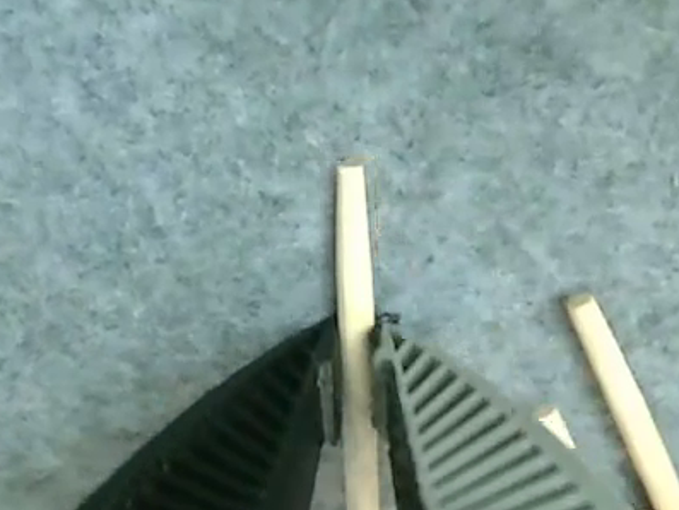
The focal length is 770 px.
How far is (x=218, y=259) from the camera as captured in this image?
0.109m

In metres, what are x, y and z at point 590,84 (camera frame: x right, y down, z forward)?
(0.033, -0.022, 0.100)

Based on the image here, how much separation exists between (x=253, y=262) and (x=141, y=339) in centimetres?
2.0

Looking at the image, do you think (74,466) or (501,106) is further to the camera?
(74,466)

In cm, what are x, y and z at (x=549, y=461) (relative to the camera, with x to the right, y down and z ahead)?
(2.5, 2.4, 9.1)

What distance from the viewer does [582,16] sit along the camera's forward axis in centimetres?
9.6

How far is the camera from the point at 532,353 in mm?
114

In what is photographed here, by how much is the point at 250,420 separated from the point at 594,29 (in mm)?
67

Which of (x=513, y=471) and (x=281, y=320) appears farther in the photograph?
(x=281, y=320)

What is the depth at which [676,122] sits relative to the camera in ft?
0.333

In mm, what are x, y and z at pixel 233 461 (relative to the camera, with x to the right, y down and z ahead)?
(-13, 25, 96)

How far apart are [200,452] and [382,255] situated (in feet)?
0.116

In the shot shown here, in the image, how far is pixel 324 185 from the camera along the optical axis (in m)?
0.105

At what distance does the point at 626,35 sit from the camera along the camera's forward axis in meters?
0.097

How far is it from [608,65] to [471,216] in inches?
1.05

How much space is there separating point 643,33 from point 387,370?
0.184 feet

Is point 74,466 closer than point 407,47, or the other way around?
point 407,47

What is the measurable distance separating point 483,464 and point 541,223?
1.38 inches

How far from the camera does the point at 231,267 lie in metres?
0.109

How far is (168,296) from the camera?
111 millimetres

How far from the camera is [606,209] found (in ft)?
0.348
